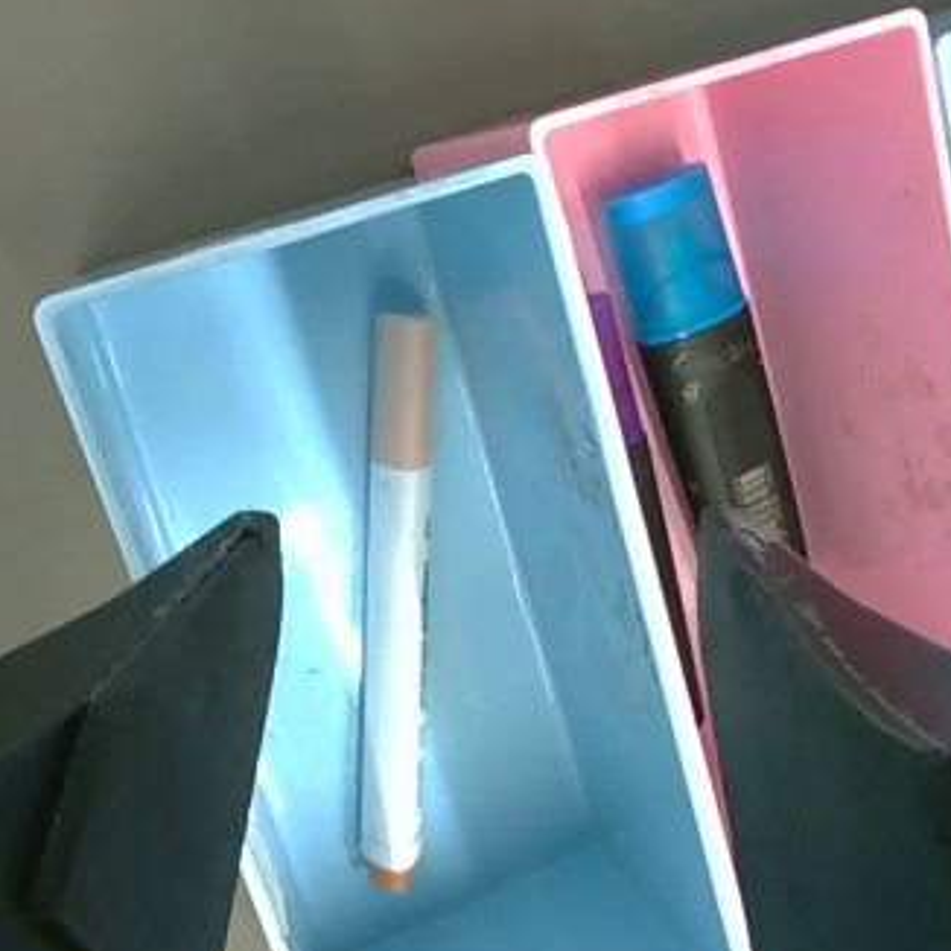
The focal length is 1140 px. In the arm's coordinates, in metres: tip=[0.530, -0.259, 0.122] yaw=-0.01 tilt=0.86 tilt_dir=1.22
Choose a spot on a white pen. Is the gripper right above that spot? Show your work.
White pen: pixel (398, 453)
Spot straight below the gripper: (327, 453)
Offset right in the picture ≈ 0.012 m
Offset up in the picture ≈ 0.001 m
Picture right, in the arm's axes = (cos(yaw), sin(yaw)) = (cos(-0.01), sin(-0.01)) = (1.000, -0.010)
Picture up, in the arm's axes = (-sin(yaw), cos(yaw)) = (0.010, 1.000)
Move = offset right × picture right + offset up × picture up = 0.012 × (1.000, -0.010) + 0.001 × (0.010, 1.000) = (0.012, 0.001) m
Target = tip + move = (0.530, -0.259) + (0.012, 0.001) = (0.542, -0.258) m
Length of the move = √(0.012² + 0.001²) = 0.012 m
Lined up (within 0.02 m)? 0.012 < 0.02, so yes
